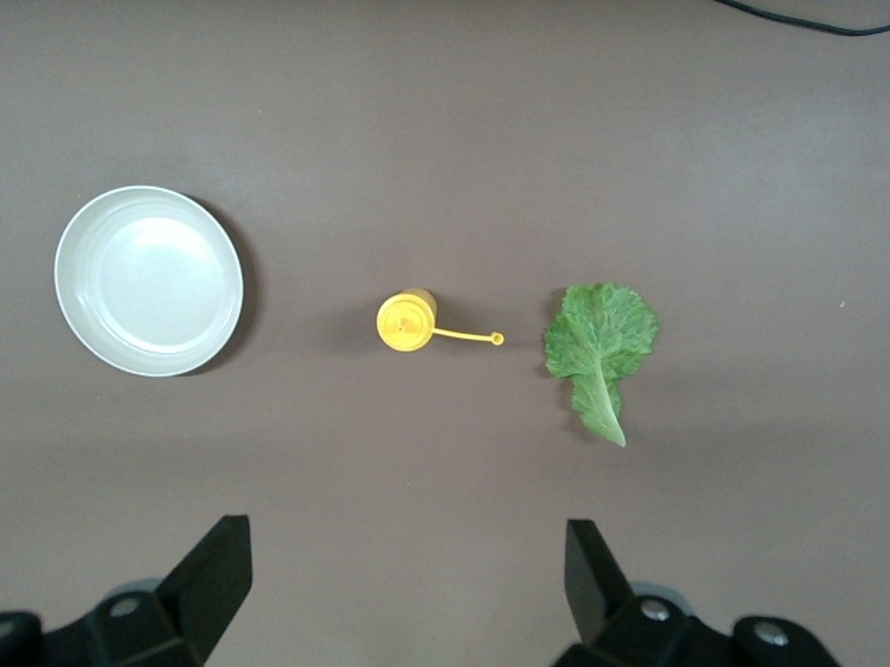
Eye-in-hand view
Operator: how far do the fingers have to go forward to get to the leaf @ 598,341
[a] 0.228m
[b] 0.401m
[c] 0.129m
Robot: b
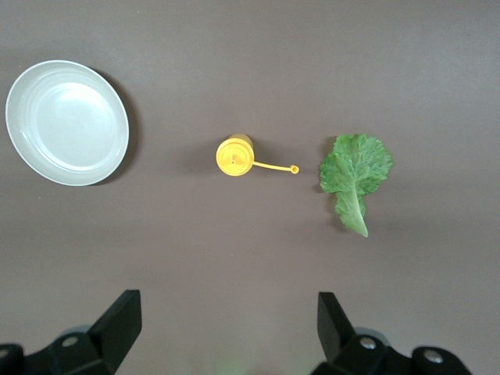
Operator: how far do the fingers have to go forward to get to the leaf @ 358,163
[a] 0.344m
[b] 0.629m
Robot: a
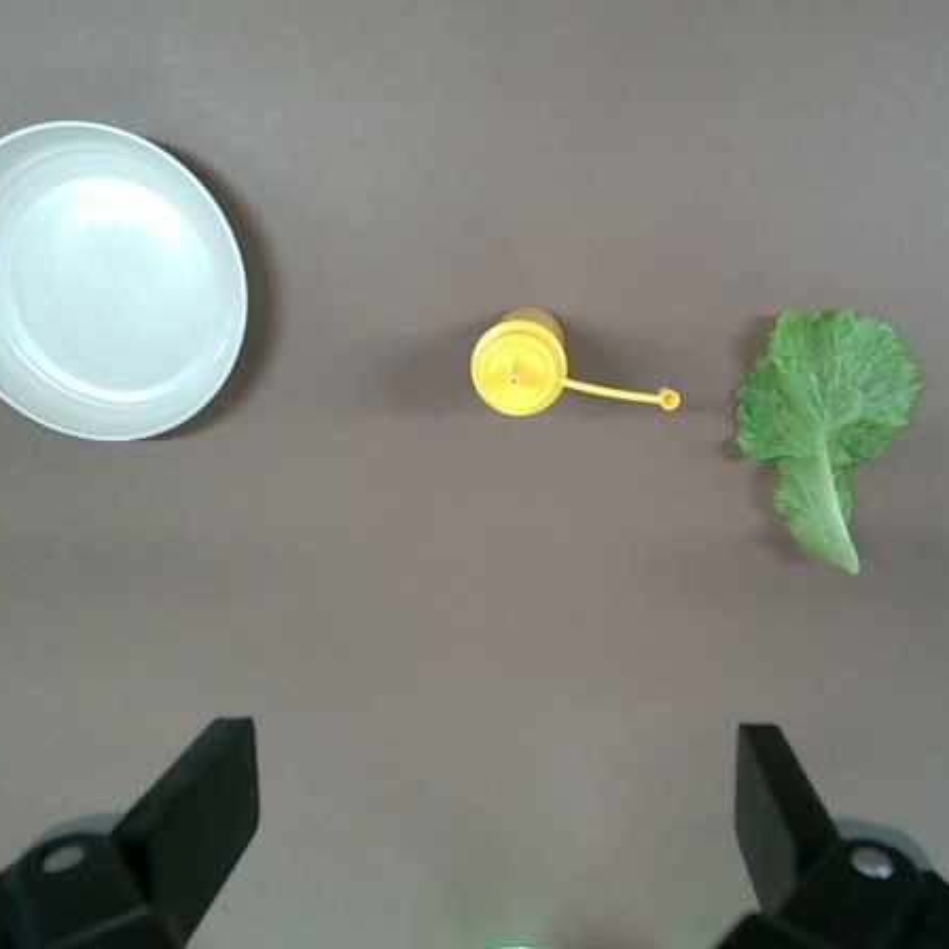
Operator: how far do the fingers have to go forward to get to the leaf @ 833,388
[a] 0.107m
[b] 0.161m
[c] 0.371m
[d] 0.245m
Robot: c
